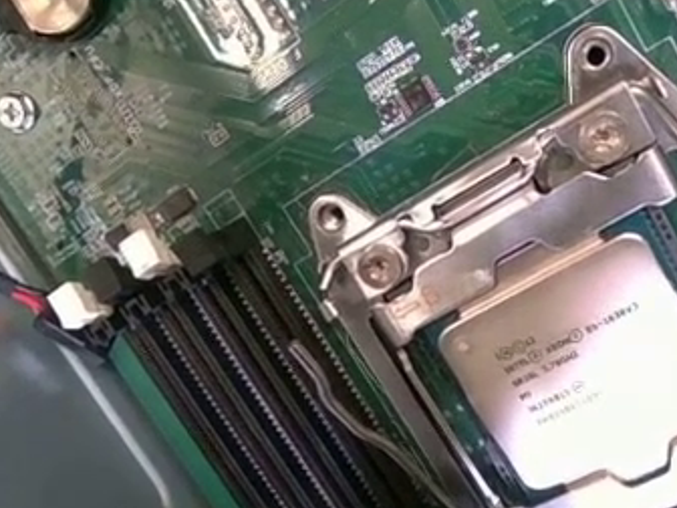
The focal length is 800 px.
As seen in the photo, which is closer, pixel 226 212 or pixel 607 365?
pixel 607 365

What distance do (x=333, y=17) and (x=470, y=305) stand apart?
0.192 feet

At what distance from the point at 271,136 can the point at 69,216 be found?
0.05 meters

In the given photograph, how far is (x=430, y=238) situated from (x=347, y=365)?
34 millimetres

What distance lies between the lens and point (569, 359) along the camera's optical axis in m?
0.14

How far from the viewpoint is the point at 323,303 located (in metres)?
0.16

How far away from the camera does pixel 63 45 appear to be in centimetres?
16.6

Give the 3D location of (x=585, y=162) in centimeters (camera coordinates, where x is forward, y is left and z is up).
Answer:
(13.9, -4.3, 1.6)

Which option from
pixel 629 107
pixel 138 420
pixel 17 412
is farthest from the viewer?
pixel 138 420

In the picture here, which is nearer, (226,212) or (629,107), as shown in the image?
(629,107)

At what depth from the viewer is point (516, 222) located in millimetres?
141

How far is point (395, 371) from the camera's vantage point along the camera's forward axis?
0.16m

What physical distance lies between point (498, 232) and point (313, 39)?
0.163ft

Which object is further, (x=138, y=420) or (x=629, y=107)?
(x=138, y=420)

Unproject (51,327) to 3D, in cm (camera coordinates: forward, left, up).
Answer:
(16.5, 5.9, -1.5)

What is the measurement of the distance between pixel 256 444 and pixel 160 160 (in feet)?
0.21

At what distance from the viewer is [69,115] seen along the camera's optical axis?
0.17 meters

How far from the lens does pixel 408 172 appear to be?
0.15m

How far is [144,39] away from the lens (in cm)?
16.1

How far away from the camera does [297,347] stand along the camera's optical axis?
0.539 feet

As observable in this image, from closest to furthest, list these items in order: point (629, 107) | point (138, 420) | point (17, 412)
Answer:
point (629, 107), point (17, 412), point (138, 420)

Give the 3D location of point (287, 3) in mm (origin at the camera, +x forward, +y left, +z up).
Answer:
(152, 9, 46)

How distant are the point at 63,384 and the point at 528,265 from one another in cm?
10.0
